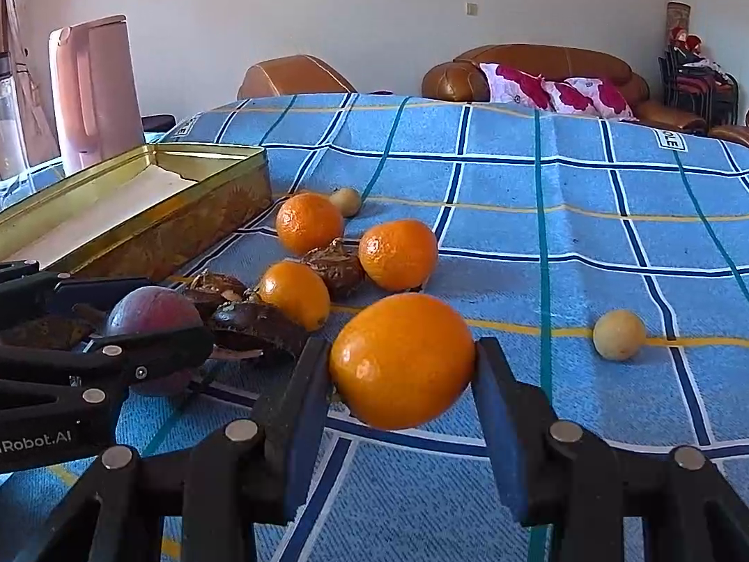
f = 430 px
(1) In the actual world, the small pale round fruit at pixel (621, 332) is how far from the gold tin tray at pixel (152, 244)?
Solution: 28.9 cm
(2) Which is nearest the camera out of the purple fruit at pixel (148, 307) and the orange at pixel (403, 360)?
Solution: The orange
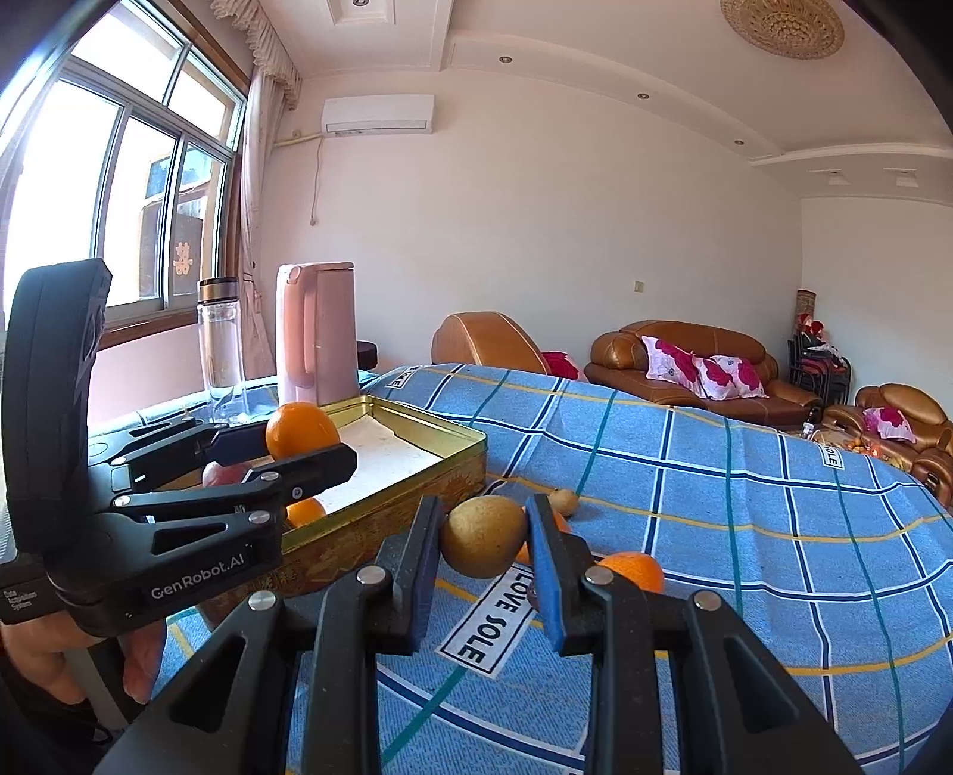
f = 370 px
(3) In the actual world, the small pale round fruit at pixel (481, 536) is how far from the tray at pixel (322, 550)?
Solution: 15.1 cm
(4) Which is nearest the camera out of the small pale round fruit at pixel (481, 536) and the tray at pixel (322, 550)?
Solution: The small pale round fruit
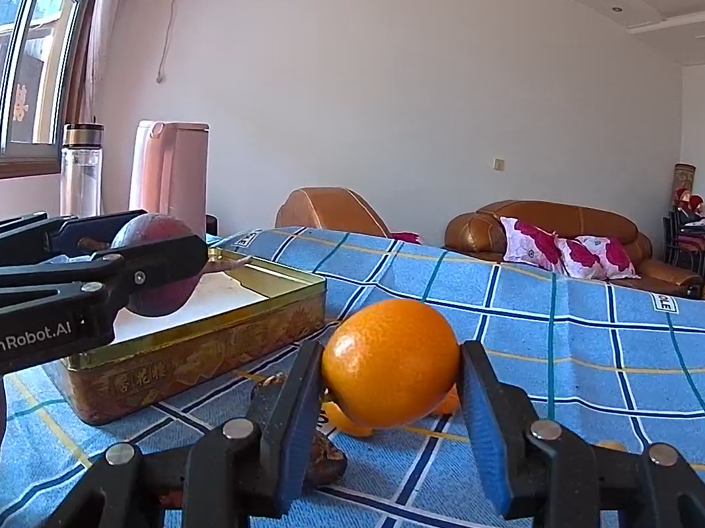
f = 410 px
(5) In the actual world, the gold tin tray at pixel (106, 383) is how far from the orange at pixel (392, 362)?
Solution: 21.5 cm
(6) Which is nearest the camera out of the fruit at pixel (164, 299) and the orange at pixel (392, 362)?
Solution: The orange
